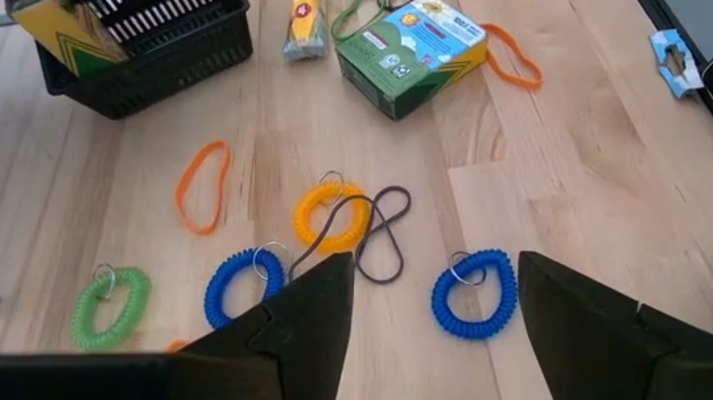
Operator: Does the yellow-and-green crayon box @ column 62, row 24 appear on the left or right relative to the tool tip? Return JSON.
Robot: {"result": "left"}
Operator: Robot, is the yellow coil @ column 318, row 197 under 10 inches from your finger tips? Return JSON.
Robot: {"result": true}
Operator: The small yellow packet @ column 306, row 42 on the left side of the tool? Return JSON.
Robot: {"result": true}
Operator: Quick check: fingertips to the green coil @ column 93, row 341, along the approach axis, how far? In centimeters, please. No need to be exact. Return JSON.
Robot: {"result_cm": 12}
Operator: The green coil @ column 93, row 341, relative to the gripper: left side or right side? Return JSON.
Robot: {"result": "left"}
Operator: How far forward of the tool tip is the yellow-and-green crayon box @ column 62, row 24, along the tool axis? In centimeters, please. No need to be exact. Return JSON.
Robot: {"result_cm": 22}
